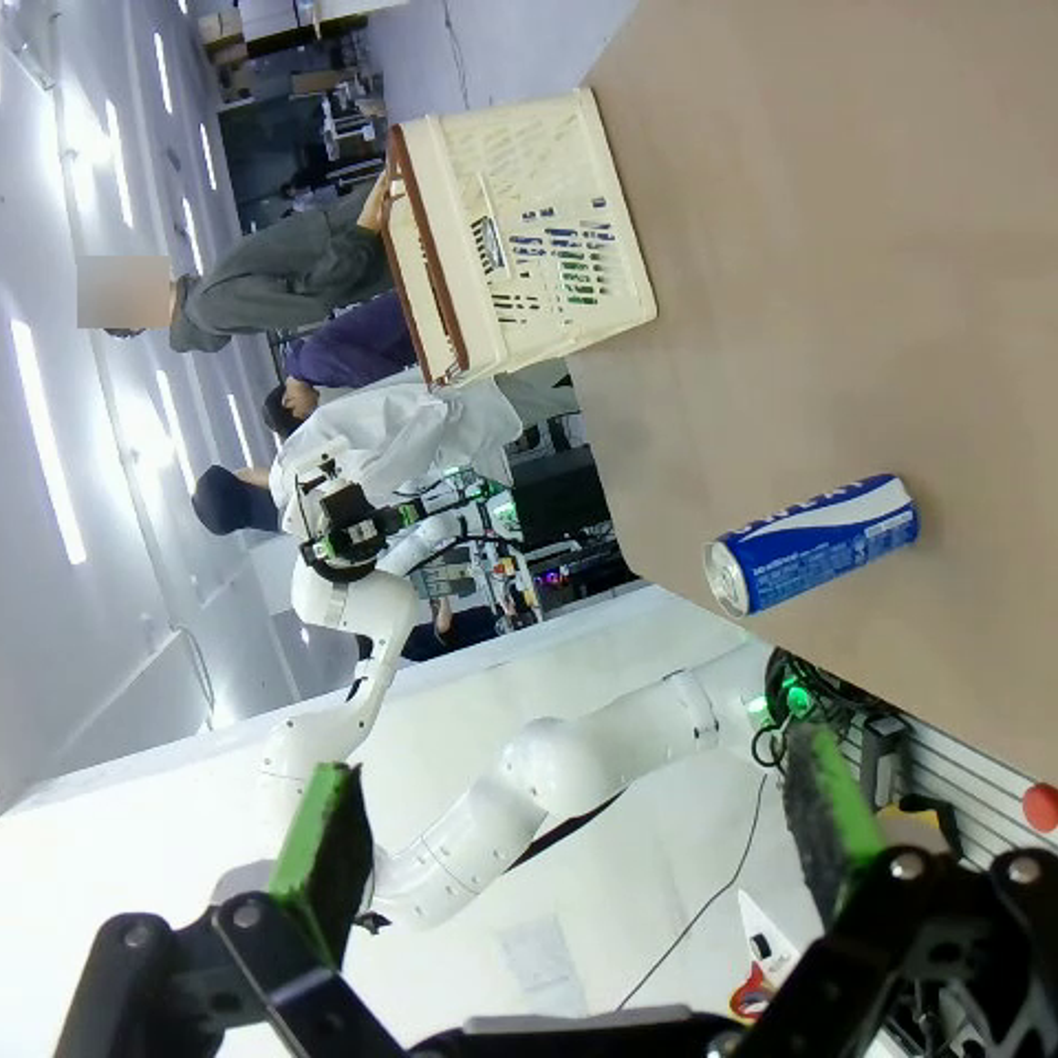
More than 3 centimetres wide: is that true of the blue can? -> Yes.
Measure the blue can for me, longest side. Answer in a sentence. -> The physical length of the blue can comes to roughly 14.0 centimetres.
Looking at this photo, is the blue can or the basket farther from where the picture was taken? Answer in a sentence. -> Looking at the blue can and the basket, the one further back is the basket.
